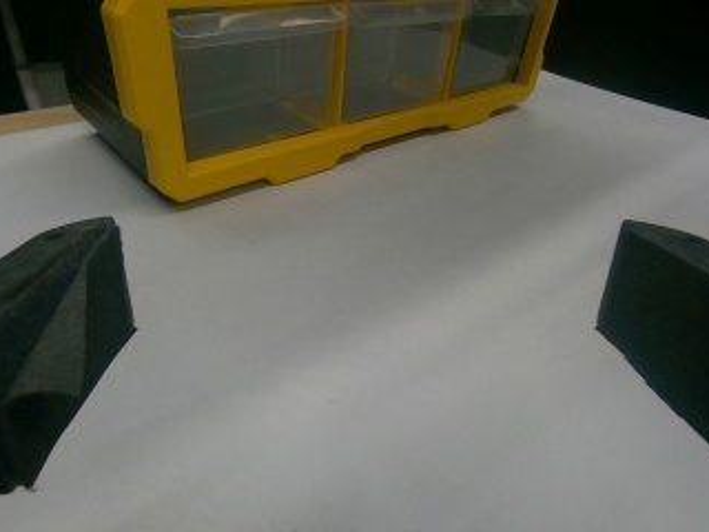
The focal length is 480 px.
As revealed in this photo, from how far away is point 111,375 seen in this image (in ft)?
0.619

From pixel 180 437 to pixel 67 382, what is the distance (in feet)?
0.367

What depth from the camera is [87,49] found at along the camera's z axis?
0.896 ft

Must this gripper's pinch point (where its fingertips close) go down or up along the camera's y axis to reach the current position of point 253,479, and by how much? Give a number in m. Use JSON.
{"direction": "down", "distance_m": 0.077}

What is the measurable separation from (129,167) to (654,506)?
34.1cm

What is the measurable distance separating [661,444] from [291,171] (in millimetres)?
251

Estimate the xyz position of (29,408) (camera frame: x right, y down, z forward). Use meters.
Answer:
(-0.044, 0.019, 0.063)

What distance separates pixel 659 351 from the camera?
0.070 metres

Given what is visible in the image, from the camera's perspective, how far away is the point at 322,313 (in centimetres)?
23.1

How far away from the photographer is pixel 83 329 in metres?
0.074

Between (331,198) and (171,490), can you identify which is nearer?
(171,490)

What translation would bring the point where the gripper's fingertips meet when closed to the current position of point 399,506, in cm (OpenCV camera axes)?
(1.3, 8.5, 5.2)

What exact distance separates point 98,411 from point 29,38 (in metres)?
1.308

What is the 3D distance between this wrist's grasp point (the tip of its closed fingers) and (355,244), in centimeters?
17.1

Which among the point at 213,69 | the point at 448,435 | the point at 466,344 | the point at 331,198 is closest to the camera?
the point at 448,435

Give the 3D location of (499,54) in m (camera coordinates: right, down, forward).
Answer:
(0.134, -0.196, 0.447)

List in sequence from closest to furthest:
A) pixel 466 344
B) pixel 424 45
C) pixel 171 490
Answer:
1. pixel 171 490
2. pixel 466 344
3. pixel 424 45

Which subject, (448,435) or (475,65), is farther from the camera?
(475,65)

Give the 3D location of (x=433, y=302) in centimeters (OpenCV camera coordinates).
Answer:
(4.0, 1.9, 24.5)

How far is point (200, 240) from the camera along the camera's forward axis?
268 mm

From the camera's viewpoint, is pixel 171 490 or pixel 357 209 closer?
pixel 171 490

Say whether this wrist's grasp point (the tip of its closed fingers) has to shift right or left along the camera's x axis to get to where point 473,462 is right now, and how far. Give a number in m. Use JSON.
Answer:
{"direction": "right", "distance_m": 0.041}

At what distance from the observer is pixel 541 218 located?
1.070 ft

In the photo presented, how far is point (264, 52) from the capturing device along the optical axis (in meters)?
0.280

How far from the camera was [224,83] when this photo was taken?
273mm

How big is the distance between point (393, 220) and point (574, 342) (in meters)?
0.127

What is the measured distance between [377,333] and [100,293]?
156 millimetres
